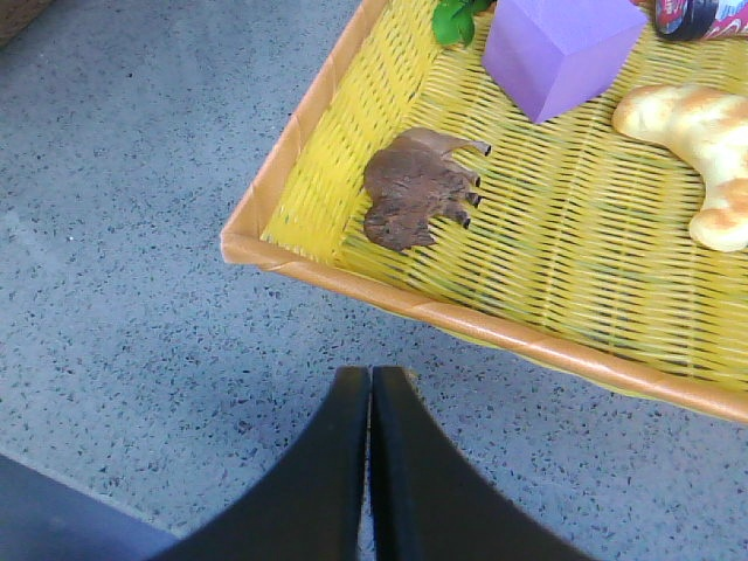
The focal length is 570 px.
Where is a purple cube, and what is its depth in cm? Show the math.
Location: (554, 53)
Edges: (483, 61), (624, 61)
Size in the image = 624 - 483 = 141 px
Physical size ~ 8.4 cm
Depth = focal length * physical size / size in the image = 570 * 8.4 / 141 = 34.0 cm
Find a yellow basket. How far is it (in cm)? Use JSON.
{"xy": [577, 271], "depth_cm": 30.1}
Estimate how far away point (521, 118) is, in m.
0.36
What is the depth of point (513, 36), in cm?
33.9
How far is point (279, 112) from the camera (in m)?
0.36
